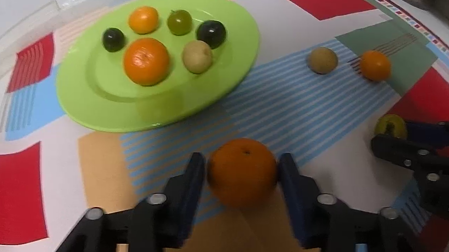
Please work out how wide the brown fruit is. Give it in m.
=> 0.027 m
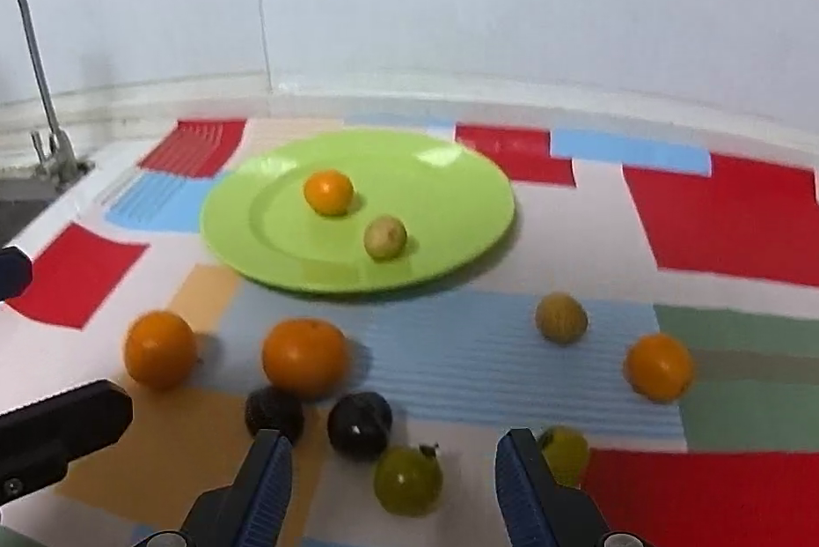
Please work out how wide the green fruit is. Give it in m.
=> 0.027 m
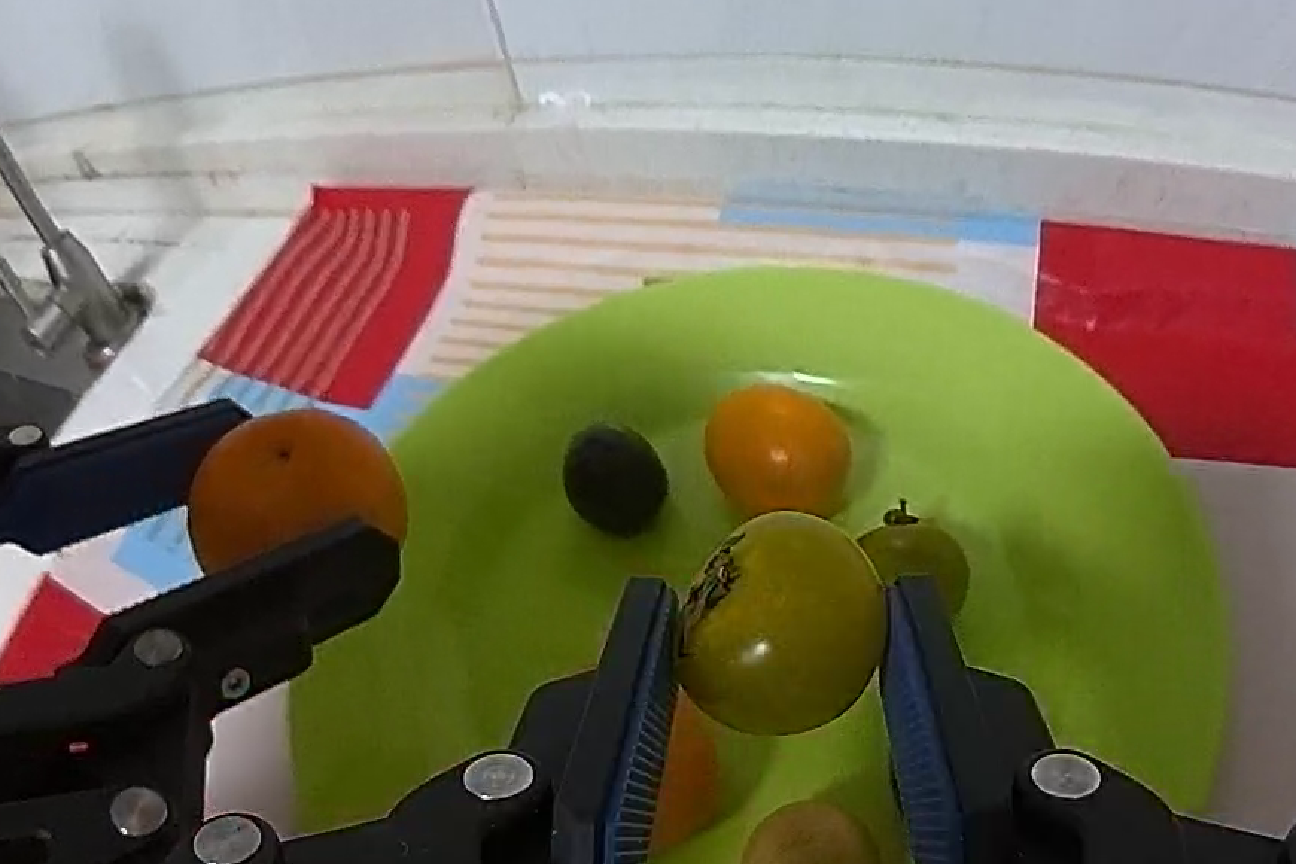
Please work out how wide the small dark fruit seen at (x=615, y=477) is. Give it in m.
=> 0.028 m
